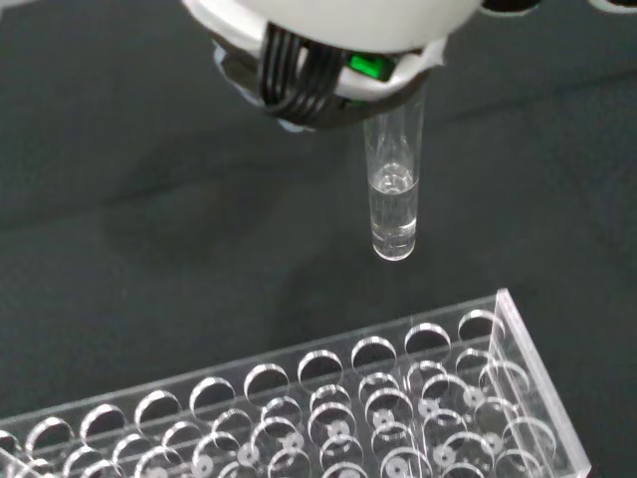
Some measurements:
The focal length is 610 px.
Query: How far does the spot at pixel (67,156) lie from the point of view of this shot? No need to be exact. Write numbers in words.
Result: nineteen inches
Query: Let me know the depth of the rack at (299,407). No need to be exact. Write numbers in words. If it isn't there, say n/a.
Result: thirteen inches
